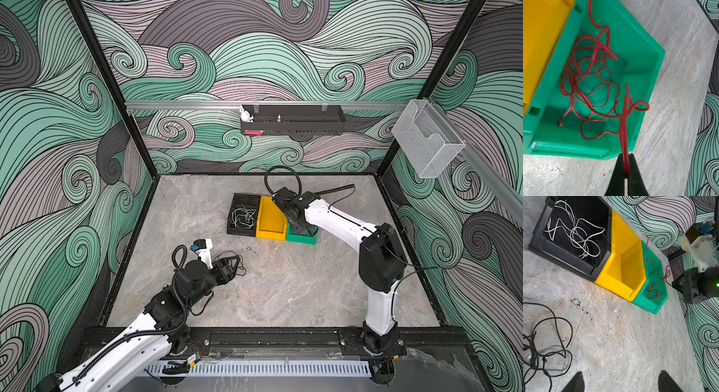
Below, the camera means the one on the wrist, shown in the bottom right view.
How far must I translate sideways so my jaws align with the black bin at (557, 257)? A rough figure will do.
About 0.10 m to the left, I think.

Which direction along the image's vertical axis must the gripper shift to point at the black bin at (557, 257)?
Up in the wrist-cam view.

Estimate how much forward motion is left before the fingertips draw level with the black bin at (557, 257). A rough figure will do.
0.17 m along the approach axis.

